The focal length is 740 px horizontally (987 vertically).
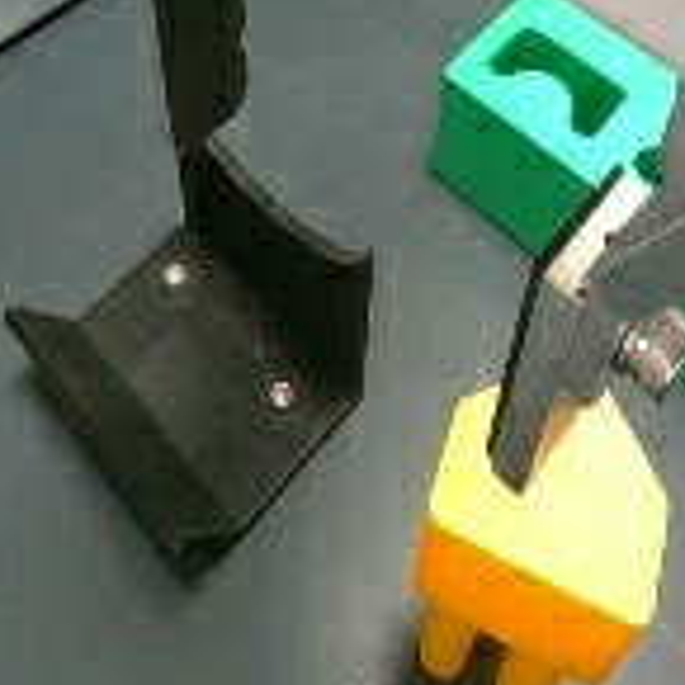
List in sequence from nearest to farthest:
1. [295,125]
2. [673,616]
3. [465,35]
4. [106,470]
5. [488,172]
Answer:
[673,616]
[106,470]
[488,172]
[295,125]
[465,35]

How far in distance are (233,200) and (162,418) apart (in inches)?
3.17

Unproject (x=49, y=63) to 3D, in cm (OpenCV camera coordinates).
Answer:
(-18.0, -12.8, 45.1)

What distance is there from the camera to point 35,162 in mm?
410

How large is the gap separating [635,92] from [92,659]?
32.1cm

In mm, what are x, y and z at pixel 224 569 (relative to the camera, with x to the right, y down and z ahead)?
(-49, 71, 302)

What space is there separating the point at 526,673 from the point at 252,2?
1.185 feet

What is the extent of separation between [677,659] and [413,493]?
0.116 metres

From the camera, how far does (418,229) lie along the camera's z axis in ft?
1.300

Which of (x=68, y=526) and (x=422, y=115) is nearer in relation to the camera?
(x=68, y=526)

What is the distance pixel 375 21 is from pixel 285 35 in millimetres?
58

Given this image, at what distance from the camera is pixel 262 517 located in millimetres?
314

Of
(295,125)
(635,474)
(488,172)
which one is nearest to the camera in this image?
(635,474)

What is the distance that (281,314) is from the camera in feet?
1.152

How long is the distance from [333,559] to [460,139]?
0.594 ft

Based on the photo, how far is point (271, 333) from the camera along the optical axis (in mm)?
352

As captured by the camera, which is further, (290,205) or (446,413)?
(290,205)

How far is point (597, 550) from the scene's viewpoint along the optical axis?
0.663 ft

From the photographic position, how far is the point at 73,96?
0.436 meters

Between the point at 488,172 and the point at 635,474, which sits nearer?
the point at 635,474

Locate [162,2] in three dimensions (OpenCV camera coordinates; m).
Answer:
(-0.039, -0.055, 0.159)

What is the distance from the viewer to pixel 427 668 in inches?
11.21

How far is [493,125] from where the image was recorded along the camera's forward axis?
0.370m
